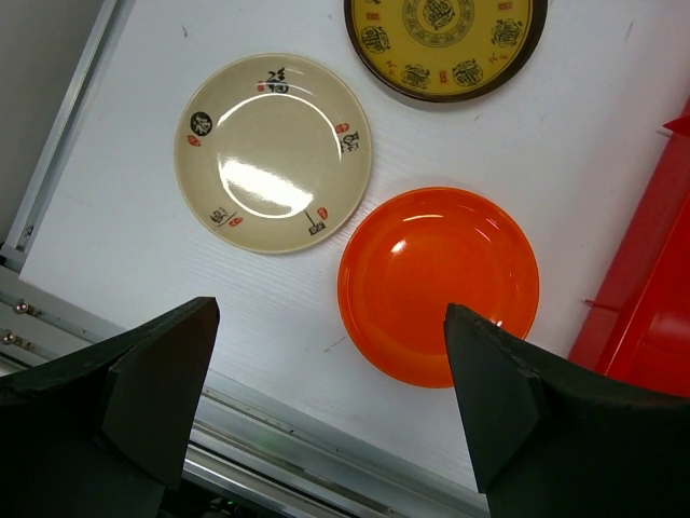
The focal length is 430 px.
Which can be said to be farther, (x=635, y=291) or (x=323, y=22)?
(x=323, y=22)

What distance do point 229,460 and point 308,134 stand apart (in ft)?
0.900

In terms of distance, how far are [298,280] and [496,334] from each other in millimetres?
242

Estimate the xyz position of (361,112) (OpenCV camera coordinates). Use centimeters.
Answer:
(1.3, -11.4, 32.0)

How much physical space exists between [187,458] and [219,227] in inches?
7.50

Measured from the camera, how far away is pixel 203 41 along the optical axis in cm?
33.7

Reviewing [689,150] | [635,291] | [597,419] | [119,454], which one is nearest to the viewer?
[597,419]

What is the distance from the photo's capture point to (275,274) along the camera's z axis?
33.8 centimetres

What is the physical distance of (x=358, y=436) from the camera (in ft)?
1.111

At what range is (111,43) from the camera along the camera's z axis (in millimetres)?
344

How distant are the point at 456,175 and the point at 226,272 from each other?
0.198m

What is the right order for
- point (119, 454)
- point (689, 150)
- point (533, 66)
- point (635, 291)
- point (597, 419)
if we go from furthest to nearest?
1. point (533, 66)
2. point (689, 150)
3. point (635, 291)
4. point (119, 454)
5. point (597, 419)

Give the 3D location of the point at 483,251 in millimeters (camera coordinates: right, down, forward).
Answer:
(106, -8, 324)

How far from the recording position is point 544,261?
0.330 m

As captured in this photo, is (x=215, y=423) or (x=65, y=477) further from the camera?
(x=215, y=423)

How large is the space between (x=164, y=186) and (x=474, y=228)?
248 mm

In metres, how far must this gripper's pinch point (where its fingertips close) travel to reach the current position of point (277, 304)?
0.196

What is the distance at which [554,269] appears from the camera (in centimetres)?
33.0

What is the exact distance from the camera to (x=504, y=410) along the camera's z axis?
0.093 meters

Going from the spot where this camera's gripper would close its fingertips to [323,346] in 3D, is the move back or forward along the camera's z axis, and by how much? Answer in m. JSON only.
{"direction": "forward", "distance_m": 0.189}

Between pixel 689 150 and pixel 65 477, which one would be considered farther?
pixel 689 150

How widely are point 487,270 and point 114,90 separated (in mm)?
331

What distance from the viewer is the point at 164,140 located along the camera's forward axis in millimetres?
339

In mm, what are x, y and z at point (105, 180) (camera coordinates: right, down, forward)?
(-196, -67, 343)

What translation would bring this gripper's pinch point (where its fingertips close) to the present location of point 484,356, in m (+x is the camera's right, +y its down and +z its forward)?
(0.041, 0.007, -0.044)

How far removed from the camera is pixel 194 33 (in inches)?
13.27

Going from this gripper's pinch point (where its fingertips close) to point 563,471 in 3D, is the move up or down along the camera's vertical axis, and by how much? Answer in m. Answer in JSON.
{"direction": "down", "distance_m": 0.017}
